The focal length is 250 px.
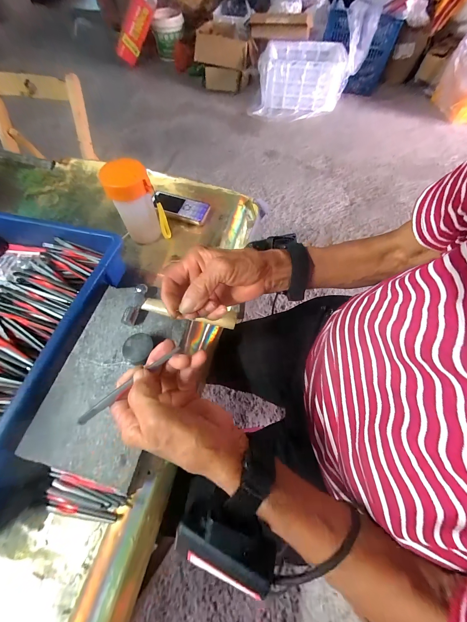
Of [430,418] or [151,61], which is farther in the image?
[151,61]

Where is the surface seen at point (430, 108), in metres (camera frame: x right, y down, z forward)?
(1.374, -1.411, 1.764)

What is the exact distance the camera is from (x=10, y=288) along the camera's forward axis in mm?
358

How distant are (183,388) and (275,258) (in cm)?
15.8

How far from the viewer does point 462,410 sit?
0.517 ft

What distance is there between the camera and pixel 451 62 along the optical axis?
4.958 feet

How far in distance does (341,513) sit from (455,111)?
97.86 inches

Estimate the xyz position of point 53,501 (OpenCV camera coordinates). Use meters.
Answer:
(-0.207, 0.219, 0.291)

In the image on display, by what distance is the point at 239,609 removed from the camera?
62.5cm

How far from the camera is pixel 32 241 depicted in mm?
454

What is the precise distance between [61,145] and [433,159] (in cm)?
213.0

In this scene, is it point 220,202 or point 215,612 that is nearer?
point 220,202

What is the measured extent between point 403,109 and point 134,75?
1.871 m

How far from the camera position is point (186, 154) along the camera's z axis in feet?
5.432

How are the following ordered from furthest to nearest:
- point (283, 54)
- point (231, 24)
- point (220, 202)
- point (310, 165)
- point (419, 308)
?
point (231, 24) → point (283, 54) → point (310, 165) → point (220, 202) → point (419, 308)

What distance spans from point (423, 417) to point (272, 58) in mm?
2321

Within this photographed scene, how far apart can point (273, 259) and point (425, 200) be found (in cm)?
16.7

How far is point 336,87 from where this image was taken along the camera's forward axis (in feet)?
5.686

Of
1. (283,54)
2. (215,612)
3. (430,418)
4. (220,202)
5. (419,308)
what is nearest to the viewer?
(430,418)

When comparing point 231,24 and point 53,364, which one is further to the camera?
point 231,24

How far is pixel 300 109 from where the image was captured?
5.857 ft

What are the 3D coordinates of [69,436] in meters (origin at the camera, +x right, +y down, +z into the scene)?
(-0.180, 0.138, 0.279)

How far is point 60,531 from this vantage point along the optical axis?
283mm
